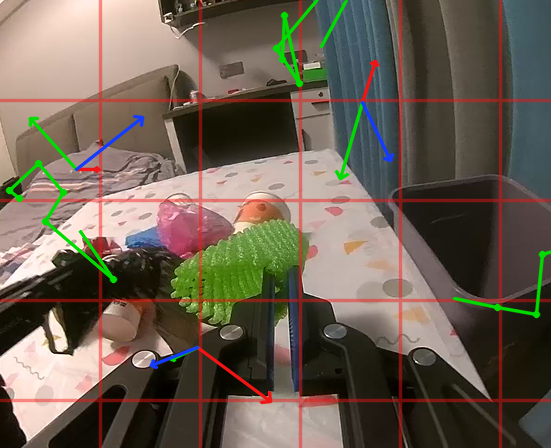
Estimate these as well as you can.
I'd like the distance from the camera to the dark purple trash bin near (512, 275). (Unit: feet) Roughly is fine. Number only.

1

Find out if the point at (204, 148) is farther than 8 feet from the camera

nope

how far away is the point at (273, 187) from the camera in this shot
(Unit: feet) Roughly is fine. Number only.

2

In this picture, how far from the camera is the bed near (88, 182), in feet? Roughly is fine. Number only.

5

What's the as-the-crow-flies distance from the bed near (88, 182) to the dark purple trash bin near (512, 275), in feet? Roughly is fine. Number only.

6

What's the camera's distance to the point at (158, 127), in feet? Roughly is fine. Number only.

6

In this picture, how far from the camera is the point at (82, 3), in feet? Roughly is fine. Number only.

5

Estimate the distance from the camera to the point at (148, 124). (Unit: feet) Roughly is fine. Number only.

6

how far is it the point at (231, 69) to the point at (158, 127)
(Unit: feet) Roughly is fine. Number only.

2

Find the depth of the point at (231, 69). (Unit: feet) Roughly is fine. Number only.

6

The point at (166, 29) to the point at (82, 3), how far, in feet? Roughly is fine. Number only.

3

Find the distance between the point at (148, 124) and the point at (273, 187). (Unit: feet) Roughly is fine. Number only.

5

